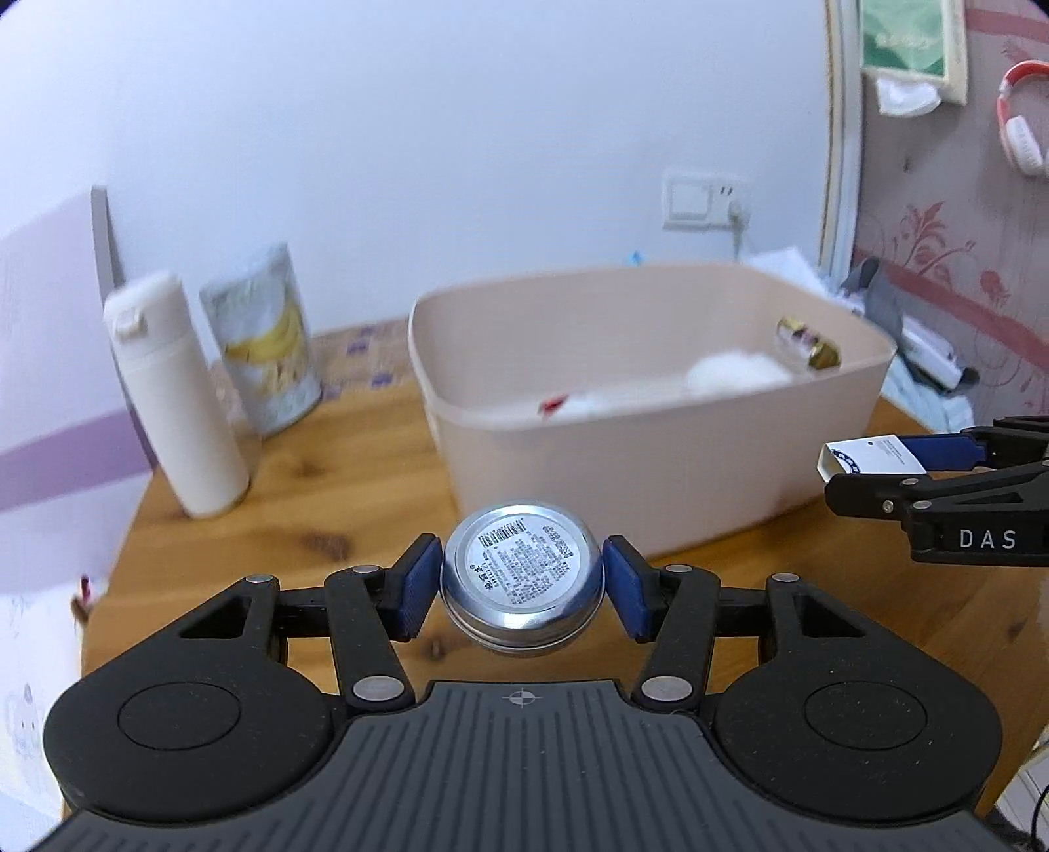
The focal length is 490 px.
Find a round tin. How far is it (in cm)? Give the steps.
Location: (520, 577)
Edges: (440, 583), (603, 572)
Span in pixels = sqrt((603 - 440)^2 + (583 - 572)^2) = 163 px
Actual span ≈ 4.4 cm
Distance from the camera = focal length * actual span / span in pixels = 490 * 4.4 / 163 = 13.2 cm
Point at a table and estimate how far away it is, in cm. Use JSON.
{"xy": [315, 485], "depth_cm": 34.9}
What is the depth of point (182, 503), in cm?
31.2
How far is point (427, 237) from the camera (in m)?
0.594
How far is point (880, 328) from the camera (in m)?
0.533
